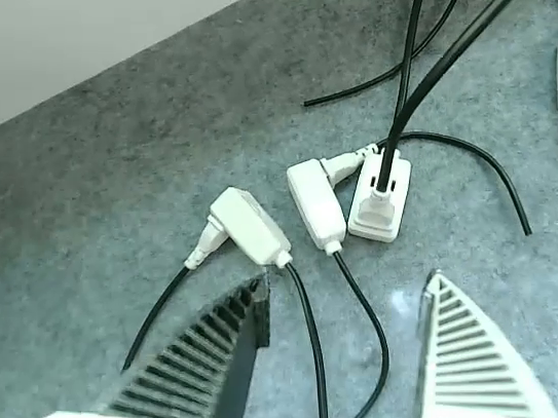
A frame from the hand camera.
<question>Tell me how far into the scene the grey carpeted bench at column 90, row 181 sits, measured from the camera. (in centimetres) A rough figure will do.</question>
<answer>34 cm</answer>
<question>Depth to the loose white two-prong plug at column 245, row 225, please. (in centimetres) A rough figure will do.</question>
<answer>28 cm</answer>
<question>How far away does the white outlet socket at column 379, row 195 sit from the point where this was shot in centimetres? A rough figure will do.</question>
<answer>25 cm</answer>
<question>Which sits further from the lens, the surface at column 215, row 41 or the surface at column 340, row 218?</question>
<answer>The surface at column 215, row 41</answer>
